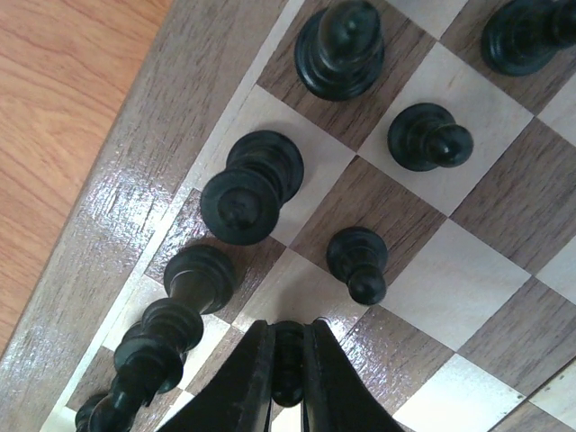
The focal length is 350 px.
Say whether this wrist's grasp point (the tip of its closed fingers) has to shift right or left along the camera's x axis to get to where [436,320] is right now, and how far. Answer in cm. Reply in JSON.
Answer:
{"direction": "right", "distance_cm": 4.1}

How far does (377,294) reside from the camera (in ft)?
0.242

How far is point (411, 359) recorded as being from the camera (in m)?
0.105

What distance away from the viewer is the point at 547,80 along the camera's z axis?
0.262 ft

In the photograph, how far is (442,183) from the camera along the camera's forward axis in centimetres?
8.8

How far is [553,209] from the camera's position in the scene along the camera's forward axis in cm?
8.9

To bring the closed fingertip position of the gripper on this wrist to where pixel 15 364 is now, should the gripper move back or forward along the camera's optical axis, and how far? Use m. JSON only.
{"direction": "forward", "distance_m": 0.018}

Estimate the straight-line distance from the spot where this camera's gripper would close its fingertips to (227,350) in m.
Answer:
0.024

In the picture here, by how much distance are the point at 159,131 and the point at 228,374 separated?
2.35 inches

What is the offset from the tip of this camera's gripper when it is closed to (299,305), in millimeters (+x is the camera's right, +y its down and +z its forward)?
(2, -8, 6)

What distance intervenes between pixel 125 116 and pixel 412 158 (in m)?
0.070

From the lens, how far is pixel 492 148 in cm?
8.5

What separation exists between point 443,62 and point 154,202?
79 mm

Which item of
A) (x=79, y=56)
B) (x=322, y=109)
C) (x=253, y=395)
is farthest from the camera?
(x=79, y=56)

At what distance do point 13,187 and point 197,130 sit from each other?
0.265 feet

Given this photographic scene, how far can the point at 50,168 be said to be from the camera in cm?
11.8

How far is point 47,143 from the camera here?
4.55 inches

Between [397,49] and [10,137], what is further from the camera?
[10,137]

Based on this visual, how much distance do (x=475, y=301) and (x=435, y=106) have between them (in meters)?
0.056

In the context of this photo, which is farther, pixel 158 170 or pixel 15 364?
pixel 15 364

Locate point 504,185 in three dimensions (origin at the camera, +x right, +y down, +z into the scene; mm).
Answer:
(54, -7, 88)

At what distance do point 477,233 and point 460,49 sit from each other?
45 mm

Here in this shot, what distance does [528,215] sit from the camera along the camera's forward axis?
0.090m

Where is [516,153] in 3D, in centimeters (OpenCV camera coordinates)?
(5.6, -1.5, 8.5)

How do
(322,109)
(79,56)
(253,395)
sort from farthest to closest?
(79,56) > (322,109) > (253,395)

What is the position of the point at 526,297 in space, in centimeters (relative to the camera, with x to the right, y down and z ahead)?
(6.6, 2.3, 9.7)

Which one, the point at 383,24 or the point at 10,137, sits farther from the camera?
the point at 10,137
